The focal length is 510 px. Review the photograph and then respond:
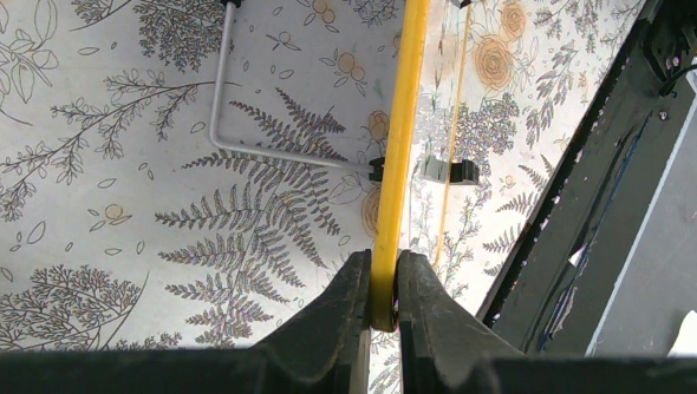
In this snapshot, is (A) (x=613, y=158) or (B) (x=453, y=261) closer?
(B) (x=453, y=261)

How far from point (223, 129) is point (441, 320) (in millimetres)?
215

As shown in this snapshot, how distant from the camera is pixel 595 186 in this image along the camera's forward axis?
1.459 ft

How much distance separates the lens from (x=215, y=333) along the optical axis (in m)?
0.283

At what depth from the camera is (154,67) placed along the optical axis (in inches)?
10.40

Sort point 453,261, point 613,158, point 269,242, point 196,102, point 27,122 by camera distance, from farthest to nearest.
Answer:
point 613,158 → point 453,261 → point 269,242 → point 196,102 → point 27,122

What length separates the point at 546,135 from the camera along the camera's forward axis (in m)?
0.410

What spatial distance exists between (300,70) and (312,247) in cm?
10.5

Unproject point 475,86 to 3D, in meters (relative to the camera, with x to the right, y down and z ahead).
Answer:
(0.094, -0.082, 0.370)

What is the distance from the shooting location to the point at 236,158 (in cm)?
28.6

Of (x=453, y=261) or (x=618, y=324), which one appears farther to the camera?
(x=618, y=324)

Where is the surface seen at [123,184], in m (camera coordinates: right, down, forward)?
(-0.109, -0.006, 0.259)

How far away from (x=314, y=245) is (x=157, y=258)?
8.8cm

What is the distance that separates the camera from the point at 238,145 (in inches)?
11.20

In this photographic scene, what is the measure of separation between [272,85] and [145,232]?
10.4cm

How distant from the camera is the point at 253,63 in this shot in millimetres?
289

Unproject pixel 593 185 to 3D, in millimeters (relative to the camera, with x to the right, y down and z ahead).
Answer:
(223, -10, 442)

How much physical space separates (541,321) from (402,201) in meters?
0.341

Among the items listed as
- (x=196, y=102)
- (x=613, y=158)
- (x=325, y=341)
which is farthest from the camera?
(x=613, y=158)

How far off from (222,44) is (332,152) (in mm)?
87

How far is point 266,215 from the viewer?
0.295 meters

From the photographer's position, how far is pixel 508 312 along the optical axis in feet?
1.291
